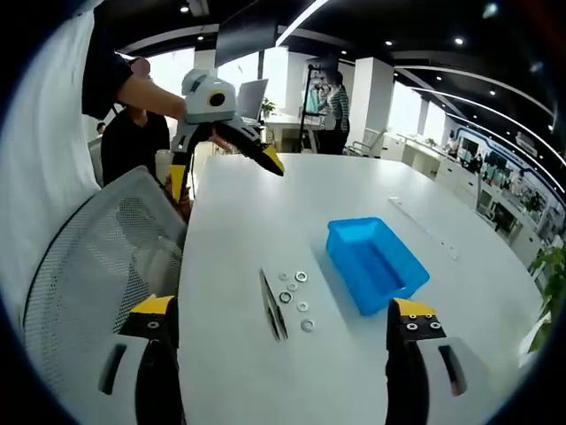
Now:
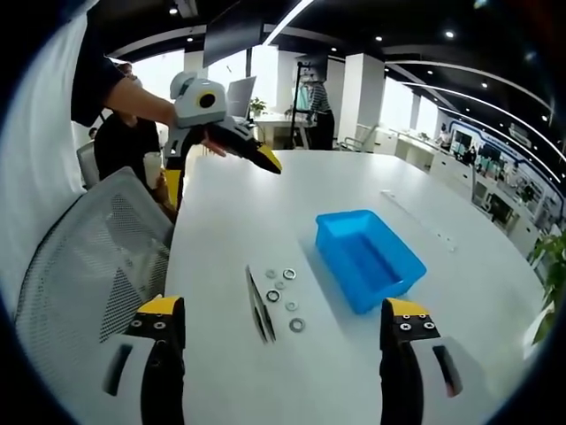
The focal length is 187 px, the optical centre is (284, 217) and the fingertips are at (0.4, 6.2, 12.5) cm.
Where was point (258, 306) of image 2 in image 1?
[272, 307]
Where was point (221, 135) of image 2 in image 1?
[229, 134]
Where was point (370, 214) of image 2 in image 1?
[378, 221]
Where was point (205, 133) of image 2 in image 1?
[213, 130]
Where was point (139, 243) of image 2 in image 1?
[152, 242]
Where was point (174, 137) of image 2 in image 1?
[183, 133]
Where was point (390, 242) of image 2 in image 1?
[396, 249]
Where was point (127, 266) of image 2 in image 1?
[141, 265]
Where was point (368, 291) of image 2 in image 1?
[375, 295]
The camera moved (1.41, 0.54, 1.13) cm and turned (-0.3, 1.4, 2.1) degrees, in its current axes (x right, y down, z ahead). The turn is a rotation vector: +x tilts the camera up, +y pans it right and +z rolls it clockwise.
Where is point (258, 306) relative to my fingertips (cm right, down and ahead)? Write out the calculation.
Same point in image 1: (272, 307)
Lens distortion: small
Without the rotation = (272, 307) rotated by (0.3, -1.4, -2.1) degrees = (271, 306)
Parallax in x = 271 - 258 = 13 px
Pixels from centre = 271 - 284 = -13 px
Depth = (focal length × move right - pixels from centre × move ahead) / parallax = (187 × 1.41 - (-13) × 1.13) / 13 = (263.67 - (-14.69)) / 13 = 278.36 / 13 = 21.4 cm
Right of the camera ≈ -3.3 cm
Down from the camera ≈ 11.1 cm
Offset = (right, down, depth) - fingertips = (-3.3, 11.1, 21.4) - (0.4, 6.2, 12.5) = (-3.7, 4.9, 8.9) cm
If I closed now, would that point be between the fingertips? no
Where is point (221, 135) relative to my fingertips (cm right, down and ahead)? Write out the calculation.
Same point in image 1: (229, 134)
Lens distortion: too large to triangulate
Depth by eye ≈ 25.5 cm
Right of the camera ≈ -9.6 cm
Down from the camera ≈ -12.7 cm
Offset = (right, down, depth) - fingertips = (-9.6, -12.7, 25.5) - (0.4, 6.2, 12.5) = (-10.0, -18.9, 13.0) cm
If I closed now, would that point be between the fingertips? no
